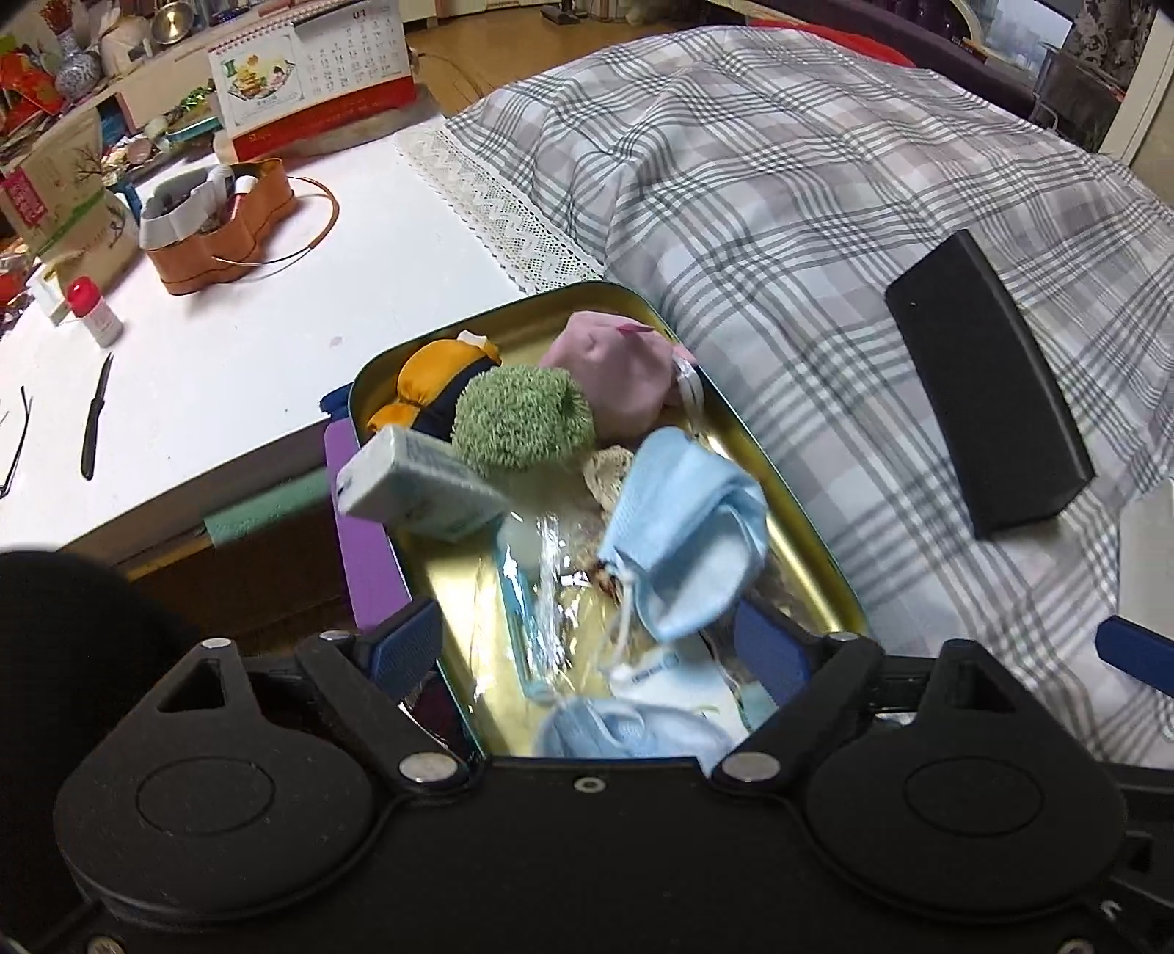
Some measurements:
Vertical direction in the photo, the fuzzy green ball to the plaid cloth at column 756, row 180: up.
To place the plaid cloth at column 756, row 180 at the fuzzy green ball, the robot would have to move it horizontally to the left in the image.
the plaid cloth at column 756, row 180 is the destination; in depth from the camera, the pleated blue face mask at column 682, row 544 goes farther
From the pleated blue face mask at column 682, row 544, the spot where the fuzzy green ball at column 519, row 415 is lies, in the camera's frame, 0.07 m left, 0.05 m up and 0.02 m forward.
